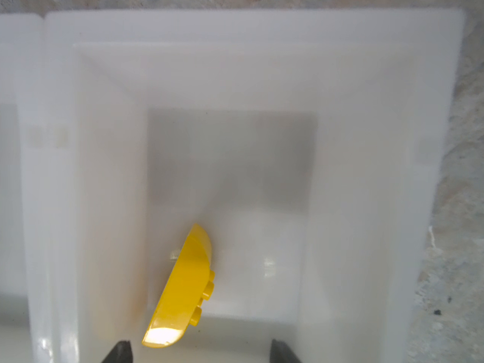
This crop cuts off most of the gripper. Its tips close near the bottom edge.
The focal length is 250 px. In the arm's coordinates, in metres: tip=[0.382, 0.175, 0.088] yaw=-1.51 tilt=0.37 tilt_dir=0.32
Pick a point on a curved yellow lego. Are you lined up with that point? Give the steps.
Curved yellow lego: pixel (190, 285)
Going straight down, the gripper lands at: (218, 283)
Offset right in the picture ~ -0.013 m
Offset up in the picture ~ 0.010 m
Picture right, in the arm's axes = (cos(yaw), sin(yaw)) = (cos(-1.51), sin(-1.51)) = (0.061, -0.998)
Picture up, in the arm's axes = (-sin(yaw), cos(yaw)) = (0.998, 0.061)
Move = offset right * picture right + offset up * picture up = -0.013 * (0.061, -0.998) + 0.010 * (0.998, 0.061) = (0.009, 0.014) m
Target = tip + move = (0.382, 0.175) + (0.009, 0.014) = (0.391, 0.189) m
Length of the move = sqrt(0.009**2 + 0.014**2) = 0.017 m
Lined up (within 0.02 m)? 0.017 < 0.02, so yes
